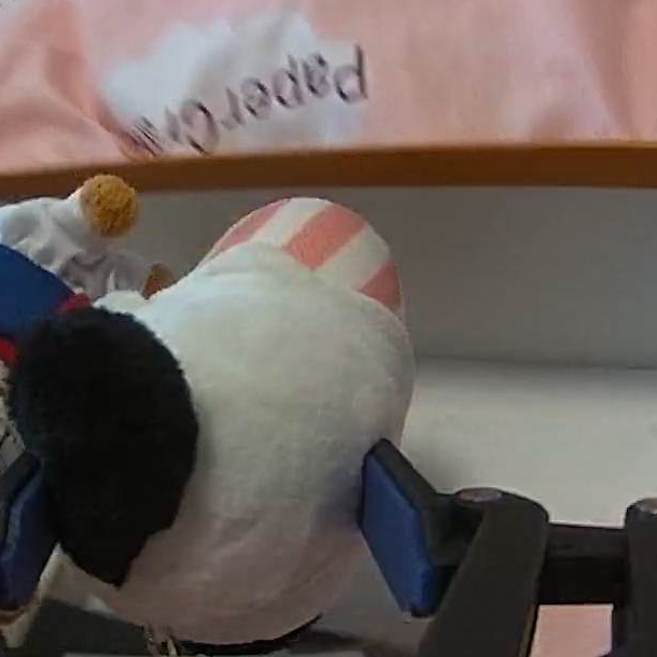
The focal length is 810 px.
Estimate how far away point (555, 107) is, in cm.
29.7
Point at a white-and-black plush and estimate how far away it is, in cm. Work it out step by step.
Position in the image: (101, 405)
Opposite edges: (43, 467), (193, 410)
Span in pixels = √((193 − 43)² + (467 − 410)²) = 160 px
Actual span ≈ 2.4 cm
Depth = focal length × actual span / span in pixels = 810 × 2.4 / 160 = 12.2 cm
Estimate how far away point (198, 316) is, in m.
0.129
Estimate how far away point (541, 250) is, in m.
0.243
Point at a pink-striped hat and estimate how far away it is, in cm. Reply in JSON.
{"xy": [323, 235], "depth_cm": 16.1}
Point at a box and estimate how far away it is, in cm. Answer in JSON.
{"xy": [604, 308], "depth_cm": 25.3}
